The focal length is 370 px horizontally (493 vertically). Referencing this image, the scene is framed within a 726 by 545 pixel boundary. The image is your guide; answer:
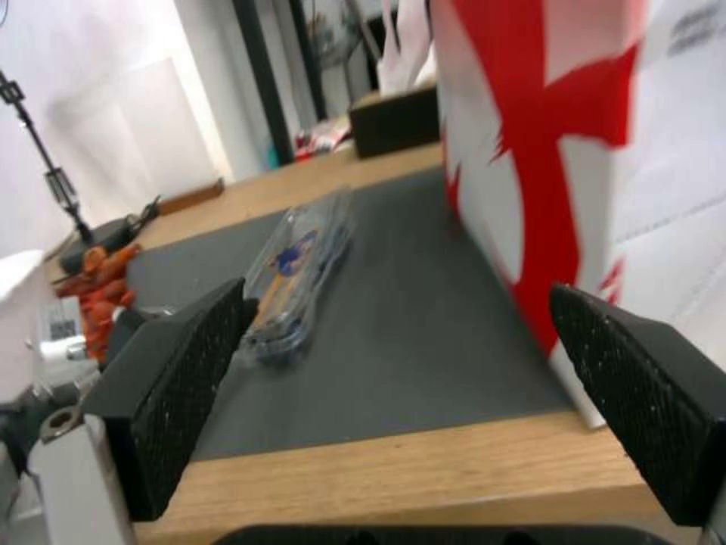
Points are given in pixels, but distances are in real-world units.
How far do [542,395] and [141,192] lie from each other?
37.04 inches

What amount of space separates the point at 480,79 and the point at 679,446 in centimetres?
20.0

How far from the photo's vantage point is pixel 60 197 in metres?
0.73

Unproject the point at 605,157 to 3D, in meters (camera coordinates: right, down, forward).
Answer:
(0.103, -0.038, 0.155)

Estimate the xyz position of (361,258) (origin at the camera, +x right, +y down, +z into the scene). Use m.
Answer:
(-0.001, -0.016, 0.442)

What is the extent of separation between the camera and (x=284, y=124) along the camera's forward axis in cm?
95.2

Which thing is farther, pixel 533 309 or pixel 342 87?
pixel 342 87

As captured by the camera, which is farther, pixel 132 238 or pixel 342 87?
pixel 342 87

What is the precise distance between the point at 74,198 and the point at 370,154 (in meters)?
0.61

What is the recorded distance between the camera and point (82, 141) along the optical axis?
2.762 feet

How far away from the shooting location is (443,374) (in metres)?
0.28

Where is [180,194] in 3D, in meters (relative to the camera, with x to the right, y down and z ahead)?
(-0.415, -0.141, 0.833)

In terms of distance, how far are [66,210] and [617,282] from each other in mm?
917

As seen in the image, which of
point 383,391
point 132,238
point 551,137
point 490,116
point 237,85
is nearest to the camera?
point 551,137

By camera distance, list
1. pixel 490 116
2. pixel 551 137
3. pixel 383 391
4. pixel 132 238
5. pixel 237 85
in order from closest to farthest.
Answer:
pixel 551 137 < pixel 490 116 < pixel 383 391 < pixel 132 238 < pixel 237 85

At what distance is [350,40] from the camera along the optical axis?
198.8 cm

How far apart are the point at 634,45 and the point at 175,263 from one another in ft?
2.05

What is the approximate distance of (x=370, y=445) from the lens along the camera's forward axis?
10.11 inches

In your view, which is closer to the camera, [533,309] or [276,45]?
[533,309]

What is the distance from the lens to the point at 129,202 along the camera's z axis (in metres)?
0.90

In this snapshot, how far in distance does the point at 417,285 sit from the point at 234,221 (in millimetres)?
420

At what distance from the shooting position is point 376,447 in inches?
10.01

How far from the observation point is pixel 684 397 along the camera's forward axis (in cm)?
7.1
